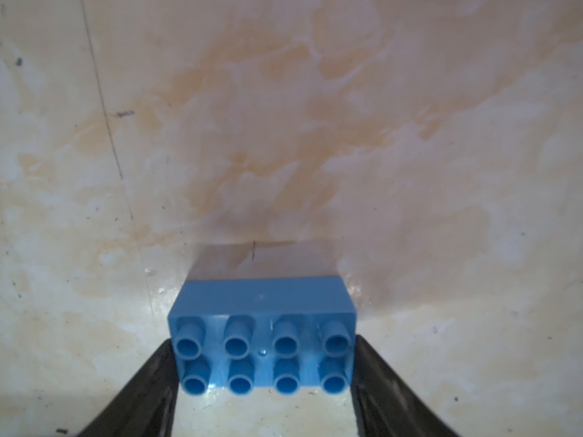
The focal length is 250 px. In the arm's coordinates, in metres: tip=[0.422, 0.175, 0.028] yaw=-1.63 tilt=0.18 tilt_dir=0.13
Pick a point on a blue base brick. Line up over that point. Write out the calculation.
Blue base brick: pixel (266, 332)
Where the gripper would land: (264, 351)
Gap right in the picture: about 0.001 m
Gap up in the picture: about 0.015 m
Picture right, in the arm's axes = (cos(yaw), sin(yaw)) = (cos(-1.63), sin(-1.63)) = (-0.059, -0.998)
Picture up, in the arm's axes = (-sin(yaw), cos(yaw)) = (0.998, -0.059)
Move = gap right * picture right + gap up * picture up = 0.001 * (-0.059, -0.998) + 0.015 * (0.998, -0.059) = (0.015, -0.002) m
Target = tip + move = (0.422, 0.175) + (0.015, -0.002) = (0.437, 0.173) m
Length of the move = sqrt(0.015^2 + (-0.002)^2) = 0.015 m
Lined up before the move (within 0.02 m)? 0.015 < 0.02, so yes
